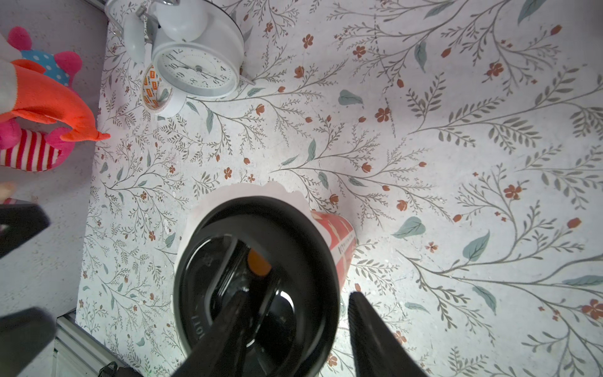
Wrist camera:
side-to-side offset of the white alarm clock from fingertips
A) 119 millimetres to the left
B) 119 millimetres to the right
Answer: A
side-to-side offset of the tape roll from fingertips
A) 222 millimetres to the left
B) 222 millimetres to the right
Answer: A
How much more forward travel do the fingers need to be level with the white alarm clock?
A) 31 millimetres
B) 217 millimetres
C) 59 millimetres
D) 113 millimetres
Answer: B
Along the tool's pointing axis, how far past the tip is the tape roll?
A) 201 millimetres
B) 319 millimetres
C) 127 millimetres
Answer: B
